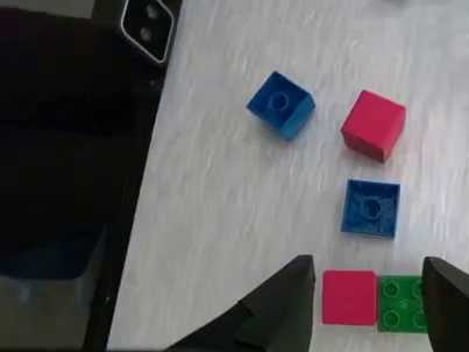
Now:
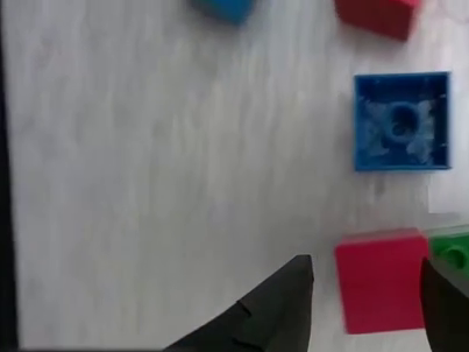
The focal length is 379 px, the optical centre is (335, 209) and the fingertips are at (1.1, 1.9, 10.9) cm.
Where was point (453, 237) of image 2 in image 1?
[392, 276]
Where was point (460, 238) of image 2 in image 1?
[396, 277]
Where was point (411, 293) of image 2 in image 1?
[366, 306]
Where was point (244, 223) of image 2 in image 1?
[272, 256]
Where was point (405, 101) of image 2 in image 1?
[375, 197]
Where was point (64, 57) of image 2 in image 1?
[185, 142]
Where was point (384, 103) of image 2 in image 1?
[364, 196]
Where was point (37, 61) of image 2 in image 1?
[170, 141]
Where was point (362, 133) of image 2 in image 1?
[349, 211]
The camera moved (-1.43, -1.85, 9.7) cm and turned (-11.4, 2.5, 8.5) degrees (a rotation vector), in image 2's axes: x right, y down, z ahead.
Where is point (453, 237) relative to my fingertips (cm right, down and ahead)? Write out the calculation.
Match in image 1: (392, 276)
Lens distortion: small
With the camera's turn undone = (392, 276) rotated by (11.4, -2.5, -8.5) degrees = (378, 192)
Shift in x = 378 - 453 = -75 px
Pixels from centre = 378 - 335 = 43 px
Depth = (focal length * move right - pixels from centre * move ahead) / shift = (379 * (-1.43) - 43 * 9.7) / (-75) = (-541.97 - 417.1) / (-75) = -959.07 / (-75) = 12.8 cm
Right of the camera = (x - centre x) * depth / focal length = (453 - 335) * 12.8 / 379 = 4.0 cm
Down from the camera = (y - centre y) * depth / focal length = (237 - 209) * 12.8 / 379 = 0.9 cm
Offset = (right, down, depth) - fingertips = (4.0, 0.9, 12.8) - (1.1, 1.9, 10.9) = (2.9, -1.0, 1.9) cm
Would the fingertips close on that exact spot? no
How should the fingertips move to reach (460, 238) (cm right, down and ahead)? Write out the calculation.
Match in image 1: (396, 277)
Lens distortion: small
With the camera's turn undone = (396, 277) rotated by (11.4, -2.5, -8.5) degrees = (382, 193)
Shift in x = 382 - 460 = -78 px
Pixels from centre = 382 - 335 = 47 px
Depth = (focal length * move right - pixels from centre * move ahead) / shift = (379 * (-1.43) - 47 * 9.7) / (-78) = (-541.97 - 455.9) / (-78) = -997.87 / (-78) = 12.8 cm
Right of the camera = (x - centre x) * depth / focal length = (460 - 335) * 12.8 / 379 = 4.2 cm
Down from the camera = (y - centre y) * depth / focal length = (238 - 209) * 12.8 / 379 = 1.0 cm
Offset = (right, down, depth) - fingertips = (4.2, 1.0, 12.8) - (1.1, 1.9, 10.9) = (3.1, -0.9, 1.9) cm
Would the fingertips close on that exact spot? no
